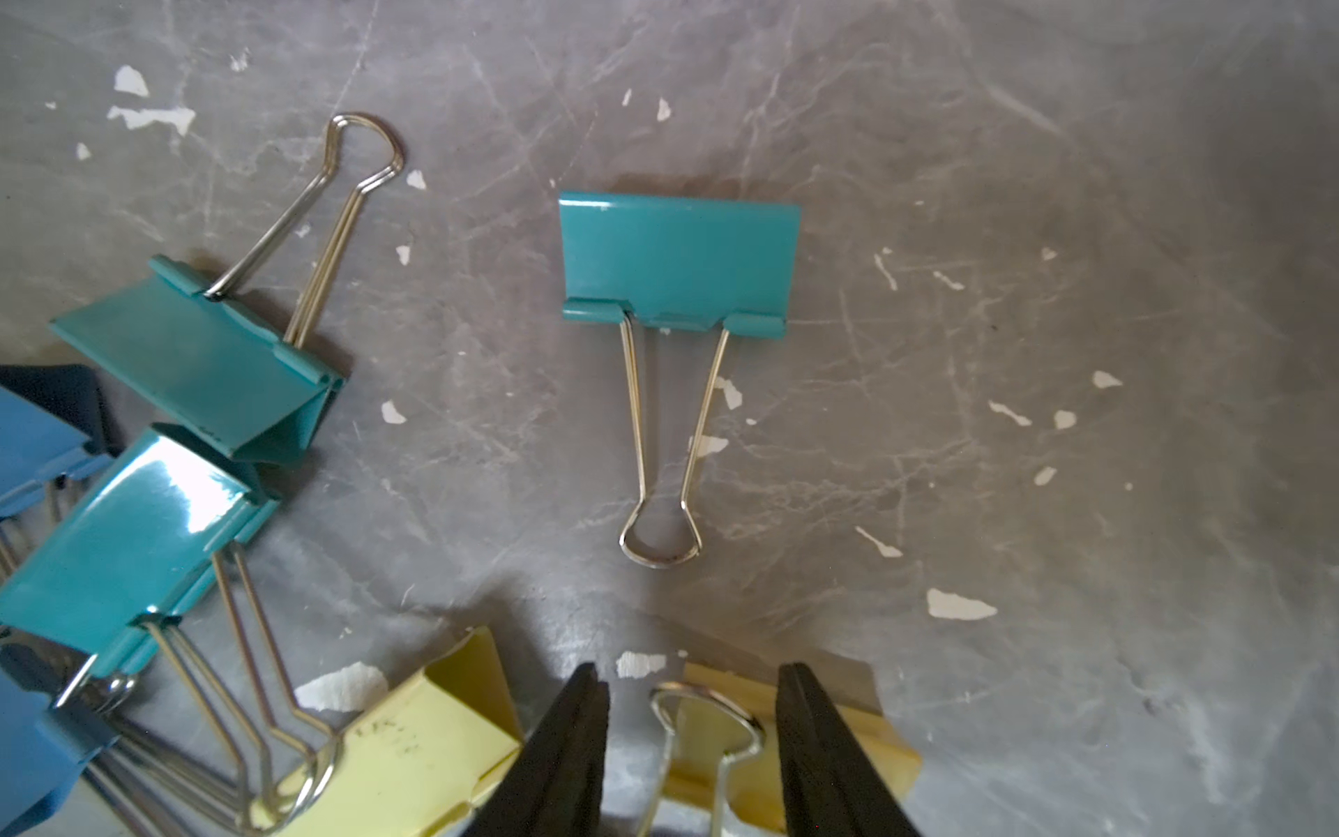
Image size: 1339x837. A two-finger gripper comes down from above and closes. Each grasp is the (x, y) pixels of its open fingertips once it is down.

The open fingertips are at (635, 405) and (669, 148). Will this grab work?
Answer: Yes

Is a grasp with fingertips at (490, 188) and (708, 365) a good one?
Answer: No

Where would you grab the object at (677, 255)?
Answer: [[500, 291], [863, 272]]

